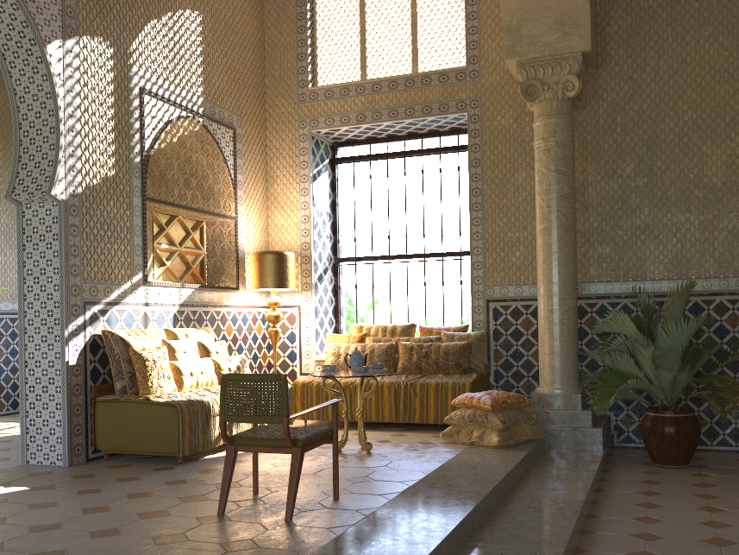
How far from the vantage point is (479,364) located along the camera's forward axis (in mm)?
11668

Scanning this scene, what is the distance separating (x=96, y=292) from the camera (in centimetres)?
946

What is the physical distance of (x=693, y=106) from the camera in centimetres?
1127

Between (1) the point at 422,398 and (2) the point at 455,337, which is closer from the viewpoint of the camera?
(1) the point at 422,398

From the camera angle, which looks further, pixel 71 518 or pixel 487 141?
pixel 487 141

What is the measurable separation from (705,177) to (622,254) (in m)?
1.59

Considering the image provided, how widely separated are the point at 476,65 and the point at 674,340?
549cm

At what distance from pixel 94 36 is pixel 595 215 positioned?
24.4 ft

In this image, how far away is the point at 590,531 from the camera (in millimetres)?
6963

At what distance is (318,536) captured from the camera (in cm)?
570

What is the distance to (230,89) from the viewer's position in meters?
12.7

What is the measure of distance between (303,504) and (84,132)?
5467 mm

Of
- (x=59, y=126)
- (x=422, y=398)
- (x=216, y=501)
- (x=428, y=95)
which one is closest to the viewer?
(x=216, y=501)

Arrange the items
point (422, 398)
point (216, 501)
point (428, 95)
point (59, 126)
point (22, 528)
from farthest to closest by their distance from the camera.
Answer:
point (428, 95) > point (422, 398) > point (59, 126) > point (216, 501) > point (22, 528)

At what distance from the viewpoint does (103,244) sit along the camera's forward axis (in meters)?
9.65

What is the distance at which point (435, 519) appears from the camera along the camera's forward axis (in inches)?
242

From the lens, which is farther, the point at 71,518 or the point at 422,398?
the point at 422,398

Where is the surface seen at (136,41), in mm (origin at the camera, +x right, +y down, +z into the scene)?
(-3122, -3150, 10475)

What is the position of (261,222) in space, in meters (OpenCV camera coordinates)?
(-1.89, -0.96, 13.50)

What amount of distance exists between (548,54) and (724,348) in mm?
4913

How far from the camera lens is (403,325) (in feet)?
41.0

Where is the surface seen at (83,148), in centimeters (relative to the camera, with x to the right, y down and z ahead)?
(-347, -156, 941)

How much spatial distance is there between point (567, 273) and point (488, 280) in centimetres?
159
